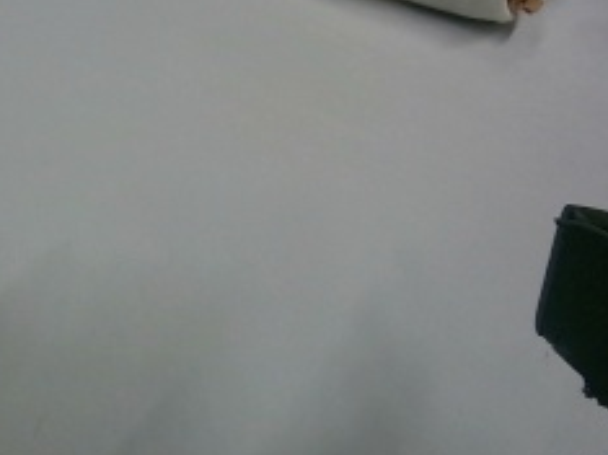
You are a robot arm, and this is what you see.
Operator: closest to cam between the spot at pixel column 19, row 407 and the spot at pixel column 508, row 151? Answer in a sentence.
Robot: In the comparison between the spot at pixel column 19, row 407 and the spot at pixel column 508, row 151, the closer to the camera is the spot at pixel column 19, row 407.
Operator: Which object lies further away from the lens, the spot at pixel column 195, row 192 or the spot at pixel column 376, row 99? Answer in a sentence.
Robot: Ranking the spot at pixel column 195, row 192 and the spot at pixel column 376, row 99 by depth, the farther comes out as the spot at pixel column 376, row 99.
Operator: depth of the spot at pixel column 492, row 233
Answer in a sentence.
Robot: The z-distance from the camera to the spot at pixel column 492, row 233 is 18.9 cm.
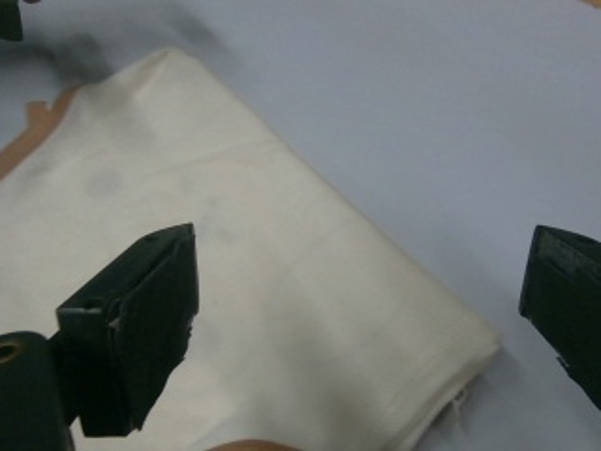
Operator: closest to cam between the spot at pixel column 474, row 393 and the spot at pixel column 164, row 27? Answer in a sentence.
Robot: In the comparison between the spot at pixel column 474, row 393 and the spot at pixel column 164, row 27, the closer to the camera is the spot at pixel column 474, row 393.
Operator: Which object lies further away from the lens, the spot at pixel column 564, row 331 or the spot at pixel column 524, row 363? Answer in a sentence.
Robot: Ranking the spot at pixel column 564, row 331 and the spot at pixel column 524, row 363 by depth, the farther comes out as the spot at pixel column 524, row 363.
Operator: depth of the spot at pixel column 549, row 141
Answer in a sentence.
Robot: The z-distance from the camera to the spot at pixel column 549, row 141 is 21.4 cm.
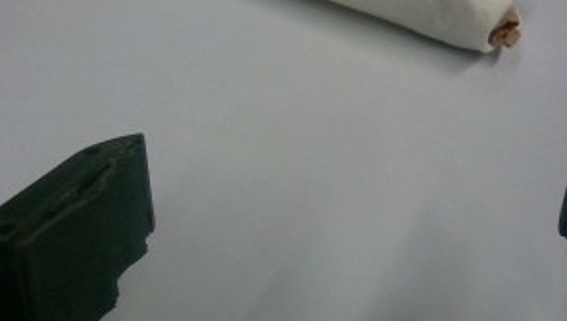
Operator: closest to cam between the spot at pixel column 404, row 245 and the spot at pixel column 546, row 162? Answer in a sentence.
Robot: In the comparison between the spot at pixel column 404, row 245 and the spot at pixel column 546, row 162, the closer to the camera is the spot at pixel column 404, row 245.
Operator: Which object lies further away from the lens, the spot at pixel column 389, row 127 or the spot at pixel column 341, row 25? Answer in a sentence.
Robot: Ranking the spot at pixel column 389, row 127 and the spot at pixel column 341, row 25 by depth, the farther comes out as the spot at pixel column 341, row 25.
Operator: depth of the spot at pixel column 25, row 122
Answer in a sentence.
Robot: The z-distance from the camera to the spot at pixel column 25, row 122 is 17.5 cm.
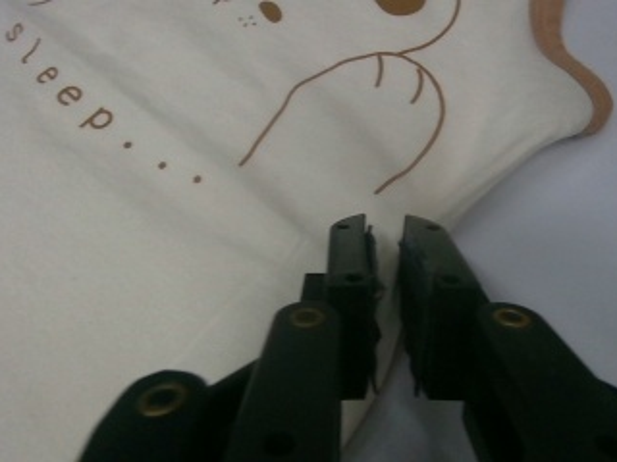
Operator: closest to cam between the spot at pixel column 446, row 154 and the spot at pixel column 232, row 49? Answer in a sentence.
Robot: In the comparison between the spot at pixel column 446, row 154 and the spot at pixel column 232, row 49, the closer to the camera is the spot at pixel column 446, row 154.
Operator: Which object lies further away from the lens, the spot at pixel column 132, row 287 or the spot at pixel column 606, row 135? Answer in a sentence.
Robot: Ranking the spot at pixel column 132, row 287 and the spot at pixel column 606, row 135 by depth, the farther comes out as the spot at pixel column 606, row 135.
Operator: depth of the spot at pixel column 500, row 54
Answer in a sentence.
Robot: The z-distance from the camera to the spot at pixel column 500, row 54 is 14.0 cm.
